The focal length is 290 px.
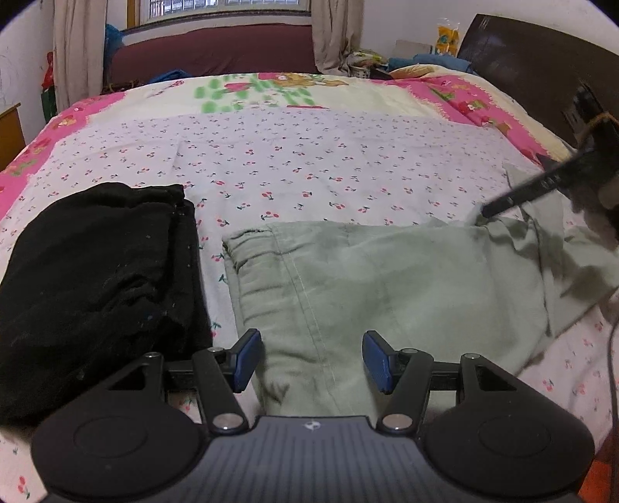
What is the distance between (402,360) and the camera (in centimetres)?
10.2

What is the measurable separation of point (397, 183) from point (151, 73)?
2.10 metres

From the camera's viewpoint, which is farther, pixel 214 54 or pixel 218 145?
pixel 214 54

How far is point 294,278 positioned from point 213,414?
133 mm

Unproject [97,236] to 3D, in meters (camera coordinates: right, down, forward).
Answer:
(-0.163, -0.024, 0.174)

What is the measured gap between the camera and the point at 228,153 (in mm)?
404

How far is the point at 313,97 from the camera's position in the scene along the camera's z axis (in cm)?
68.9

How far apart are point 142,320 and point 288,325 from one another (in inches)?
3.34

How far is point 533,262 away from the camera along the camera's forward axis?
0.26 m

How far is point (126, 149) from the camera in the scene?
36.8 centimetres

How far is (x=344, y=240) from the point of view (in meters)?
0.23

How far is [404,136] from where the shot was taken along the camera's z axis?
1.802 ft

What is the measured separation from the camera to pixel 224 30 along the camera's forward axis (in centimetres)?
146.5

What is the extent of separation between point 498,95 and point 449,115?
1.060ft

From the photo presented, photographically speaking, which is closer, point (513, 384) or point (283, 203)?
point (513, 384)

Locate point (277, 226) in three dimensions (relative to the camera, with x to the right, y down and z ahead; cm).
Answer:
(-2.6, -3.2, 22.4)

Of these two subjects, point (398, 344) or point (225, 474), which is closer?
point (225, 474)

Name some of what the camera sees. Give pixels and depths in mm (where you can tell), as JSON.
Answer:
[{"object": "pale green pants", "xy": [387, 286], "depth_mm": 192}, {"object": "bed", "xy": [309, 154], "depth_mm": 414}, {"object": "folded black garment", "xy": [96, 263], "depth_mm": 157}, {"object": "window", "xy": [224, 7]}]
